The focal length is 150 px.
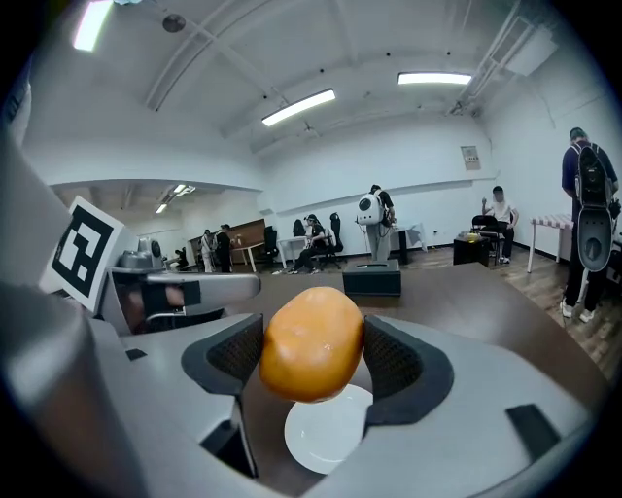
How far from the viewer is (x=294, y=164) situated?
3.772 meters

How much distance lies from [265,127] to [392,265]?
402.1 centimetres

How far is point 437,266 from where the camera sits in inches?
85.20

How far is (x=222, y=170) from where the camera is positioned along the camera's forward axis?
9.105ft

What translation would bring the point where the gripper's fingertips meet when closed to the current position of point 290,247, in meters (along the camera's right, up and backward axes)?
(-0.644, -0.063, -4.367)

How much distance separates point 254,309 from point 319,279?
0.362 metres

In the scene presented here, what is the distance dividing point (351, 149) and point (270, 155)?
2.350 meters

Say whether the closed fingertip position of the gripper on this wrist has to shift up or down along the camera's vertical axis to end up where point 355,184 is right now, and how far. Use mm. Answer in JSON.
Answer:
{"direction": "up", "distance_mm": 1484}

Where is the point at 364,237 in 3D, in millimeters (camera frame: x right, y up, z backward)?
(1344, 149, -3588)

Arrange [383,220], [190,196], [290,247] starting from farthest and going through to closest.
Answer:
[190,196] → [290,247] → [383,220]

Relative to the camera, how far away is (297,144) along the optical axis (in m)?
3.597

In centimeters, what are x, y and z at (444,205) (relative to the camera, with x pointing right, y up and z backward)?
(306.6, 87.5, -266.8)

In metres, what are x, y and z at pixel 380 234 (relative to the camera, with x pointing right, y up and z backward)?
(1.027, 0.131, -2.080)

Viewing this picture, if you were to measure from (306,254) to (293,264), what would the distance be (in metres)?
1.178

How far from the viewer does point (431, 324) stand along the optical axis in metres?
0.298

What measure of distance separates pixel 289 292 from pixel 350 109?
382.7 centimetres

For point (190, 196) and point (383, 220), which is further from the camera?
point (190, 196)

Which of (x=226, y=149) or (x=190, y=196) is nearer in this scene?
(x=226, y=149)

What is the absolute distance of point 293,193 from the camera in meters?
3.979

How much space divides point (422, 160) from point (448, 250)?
2.105 meters

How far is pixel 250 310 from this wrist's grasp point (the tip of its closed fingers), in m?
0.581

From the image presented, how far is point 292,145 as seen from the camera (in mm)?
3661

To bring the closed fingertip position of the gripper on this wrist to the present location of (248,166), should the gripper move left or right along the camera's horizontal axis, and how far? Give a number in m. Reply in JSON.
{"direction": "left", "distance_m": 1.677}

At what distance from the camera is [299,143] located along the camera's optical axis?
357.0cm

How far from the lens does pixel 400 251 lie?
8.838ft

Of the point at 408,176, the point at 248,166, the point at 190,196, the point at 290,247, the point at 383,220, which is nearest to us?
the point at 383,220

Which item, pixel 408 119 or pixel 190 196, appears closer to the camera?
pixel 408 119
